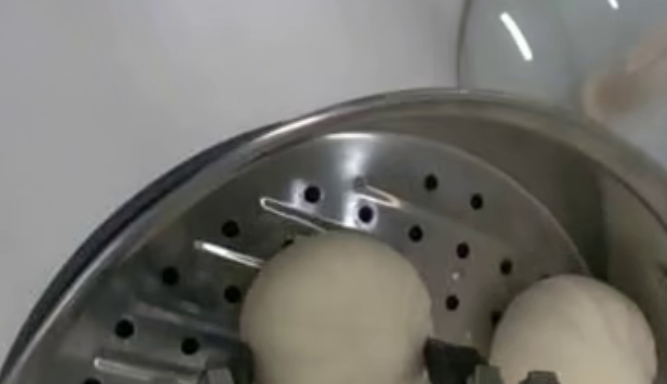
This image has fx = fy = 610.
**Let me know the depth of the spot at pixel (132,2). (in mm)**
365 millimeters.

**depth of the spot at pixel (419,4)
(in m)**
Roughly 0.441 meters from the viewpoint.

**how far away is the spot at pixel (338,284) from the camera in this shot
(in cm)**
It's about 22.8 centimeters away.

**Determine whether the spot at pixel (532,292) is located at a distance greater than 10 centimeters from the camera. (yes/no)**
Yes

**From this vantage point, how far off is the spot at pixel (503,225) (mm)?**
276 millimeters.

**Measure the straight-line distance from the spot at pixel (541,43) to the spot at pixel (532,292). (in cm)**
Somewhere around 26.2 centimeters.

